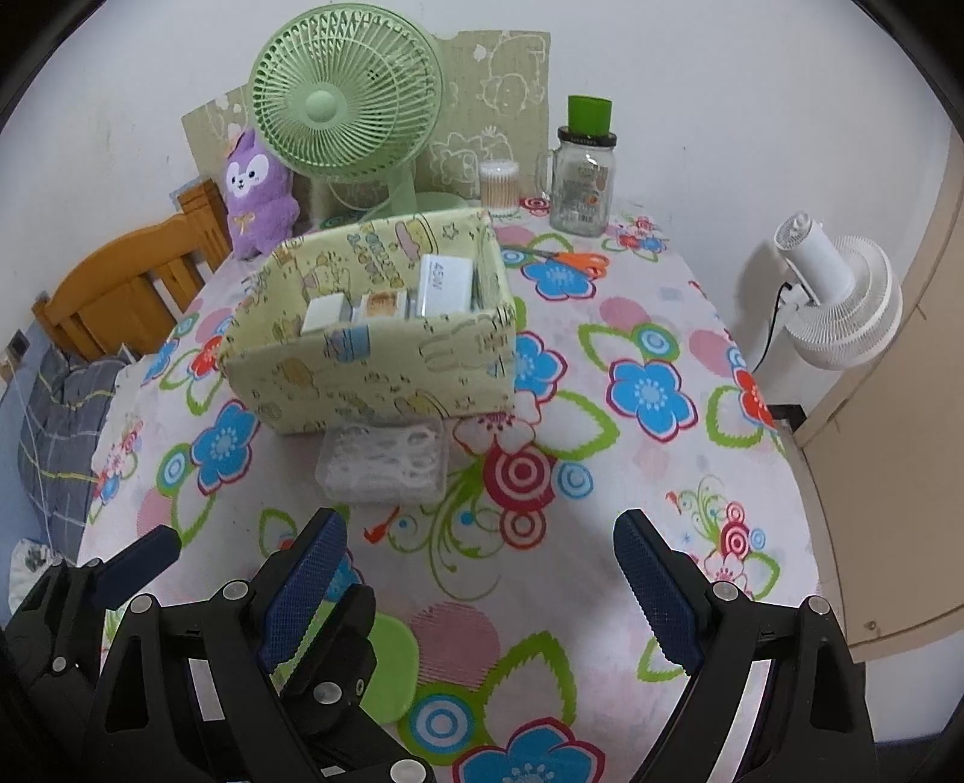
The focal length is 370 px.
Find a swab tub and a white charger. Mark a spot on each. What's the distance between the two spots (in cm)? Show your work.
Swab tub: at (499, 183), depth ≈ 43.2 cm
White charger: at (449, 282), depth ≈ 29.7 cm
Difference across the image ≈ 20.7 cm
Depth difference = 43.2 − 29.7 = 13.5 cm
Straight-line distance = √(difference across the image² + depth difference²) = √(20.7² + 13.5²) = 24.7 cm
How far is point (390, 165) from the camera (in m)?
0.318
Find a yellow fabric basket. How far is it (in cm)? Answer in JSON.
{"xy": [374, 374], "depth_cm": 22.1}
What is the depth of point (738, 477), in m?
0.232
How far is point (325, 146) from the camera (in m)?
0.273
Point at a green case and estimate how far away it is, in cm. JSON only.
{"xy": [388, 669], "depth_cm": 17.2}
